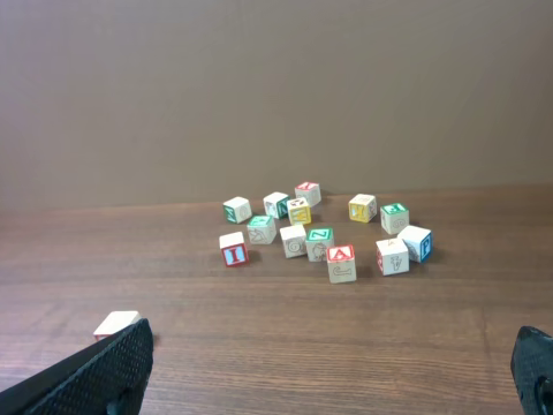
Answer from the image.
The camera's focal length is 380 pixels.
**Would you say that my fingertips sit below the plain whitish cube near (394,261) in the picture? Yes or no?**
Yes.

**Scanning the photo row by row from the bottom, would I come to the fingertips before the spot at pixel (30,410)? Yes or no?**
No.

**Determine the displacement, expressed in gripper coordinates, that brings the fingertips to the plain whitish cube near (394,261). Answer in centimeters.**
Go 6.7 cm to the right, 15.7 cm down and 28.3 cm forward.

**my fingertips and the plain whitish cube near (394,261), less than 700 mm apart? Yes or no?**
Yes.

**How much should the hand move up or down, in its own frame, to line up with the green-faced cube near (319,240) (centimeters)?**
The gripper's vertical error to the green-faced cube near (319,240), expressed in its own frame, is 15.5 cm down.

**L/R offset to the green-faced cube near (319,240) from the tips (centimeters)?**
Estimate: 1.8 cm to the left.

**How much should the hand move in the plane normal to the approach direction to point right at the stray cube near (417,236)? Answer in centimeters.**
The in-plane displacement from the gripper axis to the stray cube near (417,236) amounts to 9.7 cm to the right and 14.2 cm down.

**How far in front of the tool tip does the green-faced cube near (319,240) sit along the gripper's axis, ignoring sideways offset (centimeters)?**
32.6 cm or so.

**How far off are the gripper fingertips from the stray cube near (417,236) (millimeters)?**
About 355 mm straight-line.

